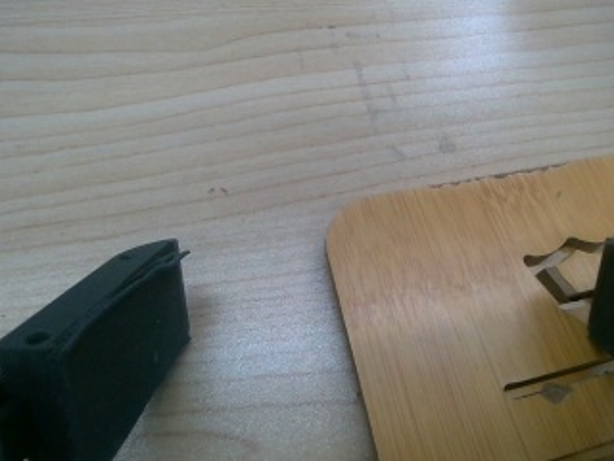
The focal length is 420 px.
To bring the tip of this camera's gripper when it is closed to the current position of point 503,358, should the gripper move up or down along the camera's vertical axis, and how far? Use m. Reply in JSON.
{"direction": "down", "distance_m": 0.021}

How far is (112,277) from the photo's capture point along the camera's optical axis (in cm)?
7.0

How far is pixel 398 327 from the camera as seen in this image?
92mm

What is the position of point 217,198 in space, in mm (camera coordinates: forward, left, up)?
(117, 24, 9)

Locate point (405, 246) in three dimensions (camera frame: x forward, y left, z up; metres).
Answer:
(0.102, -0.025, -0.004)

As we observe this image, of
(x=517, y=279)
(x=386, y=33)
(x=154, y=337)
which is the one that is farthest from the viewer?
(x=386, y=33)

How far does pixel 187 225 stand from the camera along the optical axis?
0.11m

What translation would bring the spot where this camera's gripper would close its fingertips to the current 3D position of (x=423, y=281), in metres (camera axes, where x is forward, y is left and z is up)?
(-0.015, -0.008, -0.005)

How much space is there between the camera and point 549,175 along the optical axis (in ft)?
0.37

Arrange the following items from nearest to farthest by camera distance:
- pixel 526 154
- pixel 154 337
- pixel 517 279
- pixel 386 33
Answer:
pixel 154 337, pixel 517 279, pixel 526 154, pixel 386 33

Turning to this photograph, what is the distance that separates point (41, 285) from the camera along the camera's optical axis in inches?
4.15

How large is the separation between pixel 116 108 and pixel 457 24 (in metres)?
0.12

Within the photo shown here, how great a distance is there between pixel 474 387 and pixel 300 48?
0.394 ft

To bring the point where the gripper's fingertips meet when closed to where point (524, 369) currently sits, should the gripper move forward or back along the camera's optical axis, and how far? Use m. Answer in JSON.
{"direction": "back", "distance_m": 0.024}

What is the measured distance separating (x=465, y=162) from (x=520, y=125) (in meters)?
0.03

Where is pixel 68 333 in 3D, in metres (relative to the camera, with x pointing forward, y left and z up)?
(0.057, 0.031, -0.013)

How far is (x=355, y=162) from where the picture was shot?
0.12m

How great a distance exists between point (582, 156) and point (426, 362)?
0.09 metres

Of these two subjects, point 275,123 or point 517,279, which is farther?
point 275,123

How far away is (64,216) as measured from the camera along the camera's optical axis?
114 millimetres

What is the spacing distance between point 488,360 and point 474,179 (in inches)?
2.17

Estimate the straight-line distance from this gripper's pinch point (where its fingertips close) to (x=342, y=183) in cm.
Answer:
2.4

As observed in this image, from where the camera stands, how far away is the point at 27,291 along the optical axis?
10.5 cm

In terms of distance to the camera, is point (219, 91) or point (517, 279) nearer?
point (517, 279)

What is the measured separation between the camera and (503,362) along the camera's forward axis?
0.09 meters

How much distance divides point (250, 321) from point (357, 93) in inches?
3.22

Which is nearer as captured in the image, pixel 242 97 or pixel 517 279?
pixel 517 279
